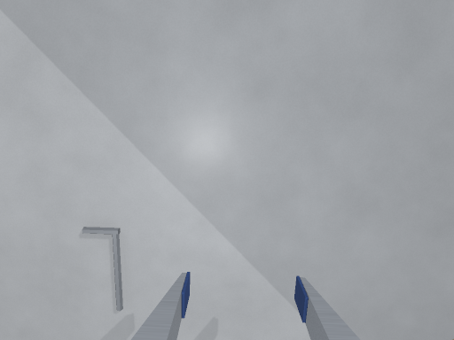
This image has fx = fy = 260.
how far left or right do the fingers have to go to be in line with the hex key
Around 8.6cm left.
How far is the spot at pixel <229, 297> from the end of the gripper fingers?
The fingertips are 5.9cm from the spot at pixel <229, 297>.
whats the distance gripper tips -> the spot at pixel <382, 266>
11.3cm from the fingertips.
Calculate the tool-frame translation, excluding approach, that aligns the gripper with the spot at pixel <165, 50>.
Go 4.6cm left and 12.9cm up.
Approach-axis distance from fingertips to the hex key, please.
3.7cm.
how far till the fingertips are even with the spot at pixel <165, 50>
Around 4.3cm to go.
